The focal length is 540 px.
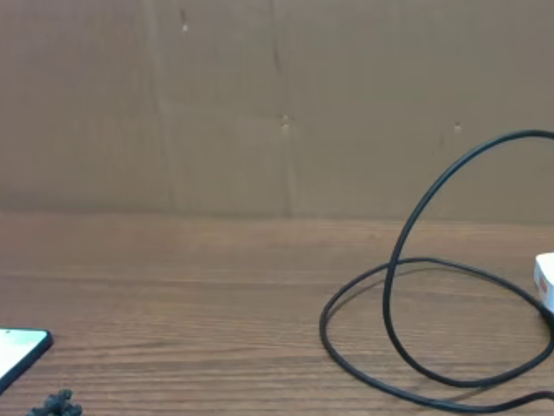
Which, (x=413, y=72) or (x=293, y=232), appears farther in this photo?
(x=293, y=232)

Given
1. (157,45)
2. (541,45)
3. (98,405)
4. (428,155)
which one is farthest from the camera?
(157,45)

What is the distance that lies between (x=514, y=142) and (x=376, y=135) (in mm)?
149

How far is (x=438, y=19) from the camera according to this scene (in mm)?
530

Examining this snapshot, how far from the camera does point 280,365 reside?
15.69 inches

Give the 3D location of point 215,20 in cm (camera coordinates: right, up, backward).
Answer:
(-6.1, 19.7, -59.9)

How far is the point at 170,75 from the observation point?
638 mm

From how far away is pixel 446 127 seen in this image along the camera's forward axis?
1.857ft

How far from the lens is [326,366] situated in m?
0.389

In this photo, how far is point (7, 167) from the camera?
0.752 m

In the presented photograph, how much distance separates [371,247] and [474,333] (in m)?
0.177

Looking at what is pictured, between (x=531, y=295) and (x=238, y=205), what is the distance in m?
0.364

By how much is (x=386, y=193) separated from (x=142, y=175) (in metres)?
0.300

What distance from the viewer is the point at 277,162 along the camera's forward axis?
0.639 m

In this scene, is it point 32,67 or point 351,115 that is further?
point 32,67

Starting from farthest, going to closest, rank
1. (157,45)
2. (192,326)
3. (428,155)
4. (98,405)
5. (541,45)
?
(157,45), (428,155), (541,45), (192,326), (98,405)

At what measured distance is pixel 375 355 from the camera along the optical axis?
394mm

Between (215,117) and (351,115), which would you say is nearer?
(351,115)

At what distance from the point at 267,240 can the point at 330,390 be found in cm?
25.4

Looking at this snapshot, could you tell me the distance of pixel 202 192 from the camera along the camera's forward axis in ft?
2.243

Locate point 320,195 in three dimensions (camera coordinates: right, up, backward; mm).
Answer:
(53, 14, -639)

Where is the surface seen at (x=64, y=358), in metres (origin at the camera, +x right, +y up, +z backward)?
(-0.161, -0.117, -0.441)

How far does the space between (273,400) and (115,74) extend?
0.442m
